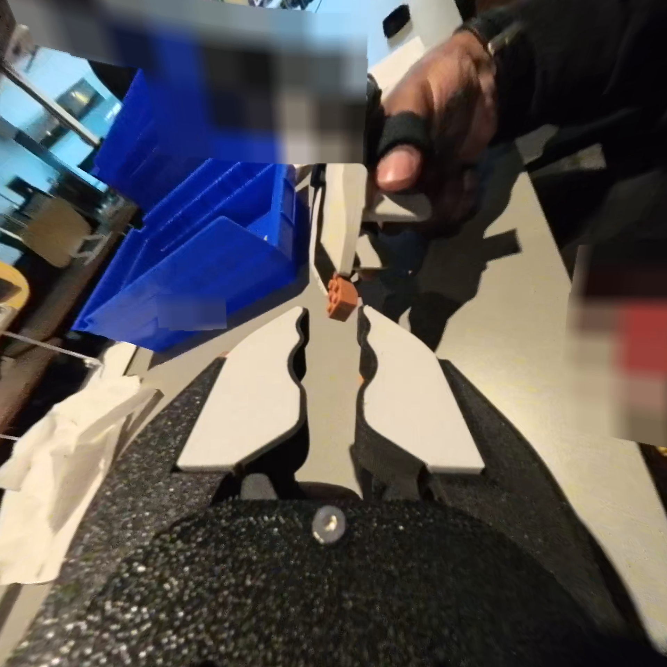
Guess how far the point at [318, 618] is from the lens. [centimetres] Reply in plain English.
The distance between the camera and the point at [318, 618] comes out to 3.9 cm.
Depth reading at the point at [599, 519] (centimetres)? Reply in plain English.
The point at [599, 519] is at a depth of 11.5 cm.
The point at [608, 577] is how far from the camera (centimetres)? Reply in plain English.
In camera coordinates, the point at [608, 577] has a depth of 10.7 cm.
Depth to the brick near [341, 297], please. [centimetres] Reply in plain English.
Judging by eye, the brick near [341, 297] is 13.4 cm from the camera.
